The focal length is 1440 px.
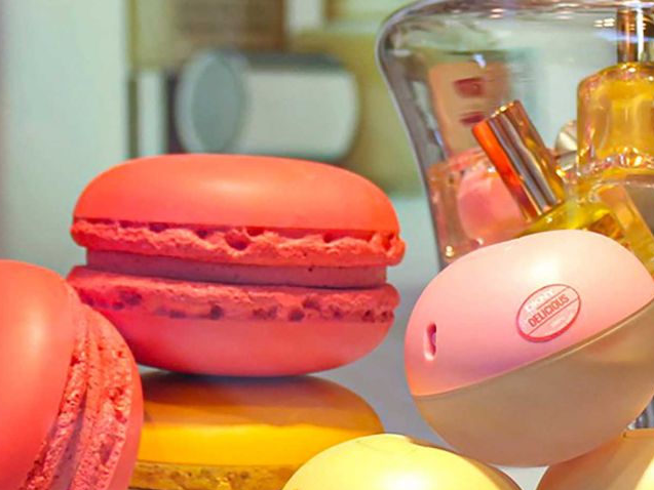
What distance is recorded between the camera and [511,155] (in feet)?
1.55

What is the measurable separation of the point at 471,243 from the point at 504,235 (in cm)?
2

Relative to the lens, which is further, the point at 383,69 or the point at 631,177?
the point at 383,69

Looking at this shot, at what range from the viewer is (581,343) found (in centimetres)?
38

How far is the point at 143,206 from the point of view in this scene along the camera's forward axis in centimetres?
46

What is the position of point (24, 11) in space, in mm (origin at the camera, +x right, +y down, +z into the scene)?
(-158, -122, 753)

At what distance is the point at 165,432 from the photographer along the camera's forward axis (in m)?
0.46

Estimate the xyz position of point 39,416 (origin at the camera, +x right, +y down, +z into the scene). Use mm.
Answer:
(-81, 49, 408)

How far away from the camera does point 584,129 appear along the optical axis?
18.8 inches

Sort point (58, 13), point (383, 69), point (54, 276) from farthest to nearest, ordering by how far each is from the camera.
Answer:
1. point (58, 13)
2. point (383, 69)
3. point (54, 276)

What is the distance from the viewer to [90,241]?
18.8 inches

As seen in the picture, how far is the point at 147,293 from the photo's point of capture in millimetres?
458

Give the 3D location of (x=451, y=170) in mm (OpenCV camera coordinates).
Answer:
(46, -28, 534)

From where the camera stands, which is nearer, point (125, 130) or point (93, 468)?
point (93, 468)

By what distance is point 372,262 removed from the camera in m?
0.47

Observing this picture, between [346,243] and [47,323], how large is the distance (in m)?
0.10

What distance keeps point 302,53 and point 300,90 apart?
0.02m

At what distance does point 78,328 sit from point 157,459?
0.06 meters

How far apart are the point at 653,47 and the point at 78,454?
23 centimetres

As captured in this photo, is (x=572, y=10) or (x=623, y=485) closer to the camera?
(x=623, y=485)

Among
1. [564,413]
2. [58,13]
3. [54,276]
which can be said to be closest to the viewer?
[564,413]

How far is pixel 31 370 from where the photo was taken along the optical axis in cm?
42

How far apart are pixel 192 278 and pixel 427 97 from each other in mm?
139
